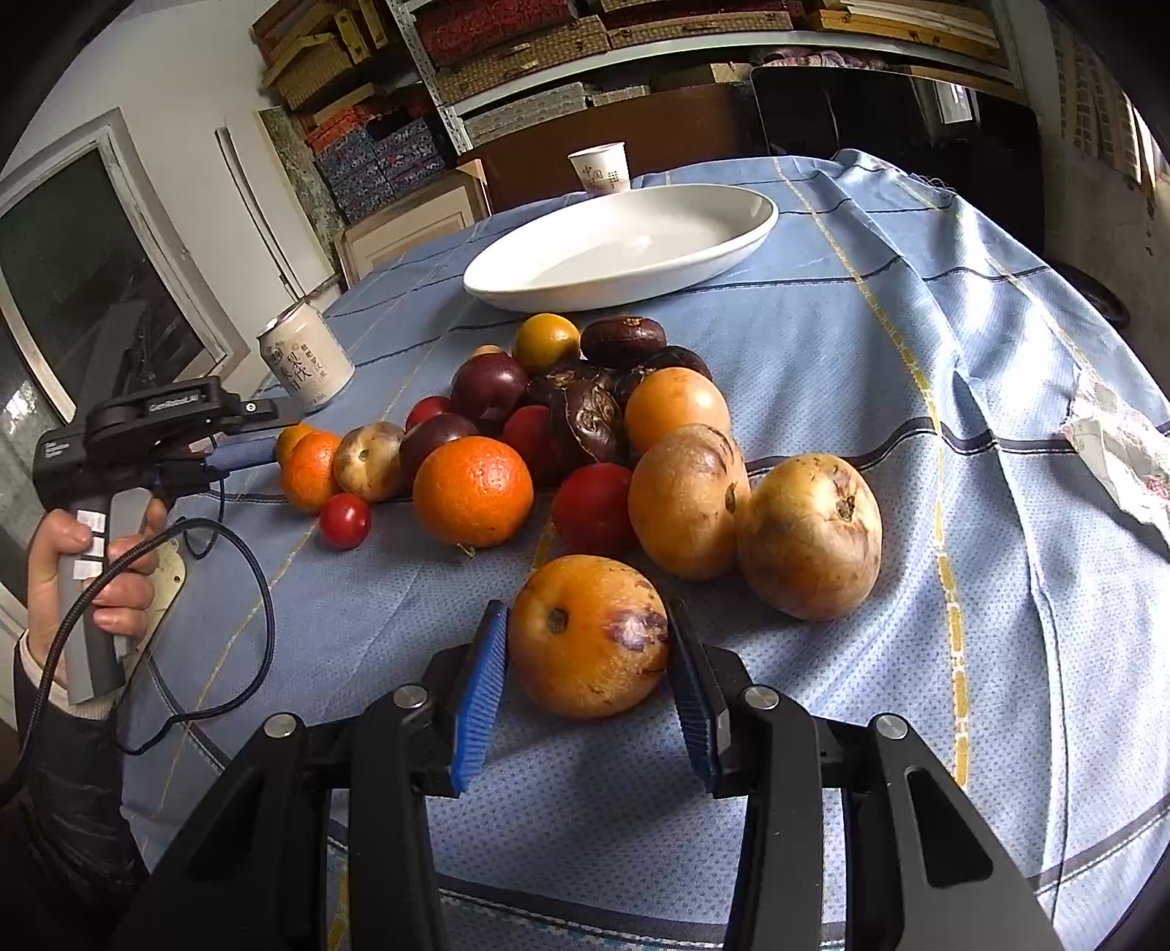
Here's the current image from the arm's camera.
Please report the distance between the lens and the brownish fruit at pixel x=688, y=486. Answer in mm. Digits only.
117

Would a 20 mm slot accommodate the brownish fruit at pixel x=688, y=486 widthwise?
Nope.

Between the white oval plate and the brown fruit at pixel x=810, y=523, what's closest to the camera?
brown fruit

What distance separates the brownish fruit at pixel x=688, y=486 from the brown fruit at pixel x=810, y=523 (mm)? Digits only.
34

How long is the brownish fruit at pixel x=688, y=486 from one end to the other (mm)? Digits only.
43

